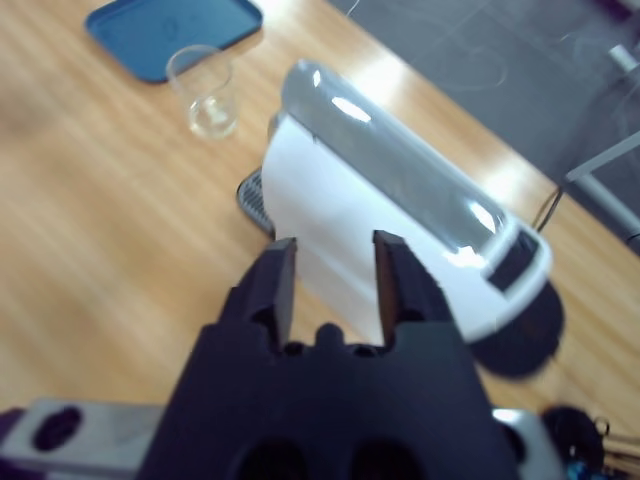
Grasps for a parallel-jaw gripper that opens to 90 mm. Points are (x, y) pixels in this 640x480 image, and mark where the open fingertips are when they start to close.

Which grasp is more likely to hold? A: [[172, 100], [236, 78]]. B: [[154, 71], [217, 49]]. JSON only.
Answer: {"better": "A", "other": "slips"}

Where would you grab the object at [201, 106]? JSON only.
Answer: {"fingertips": [[166, 87], [240, 80]]}

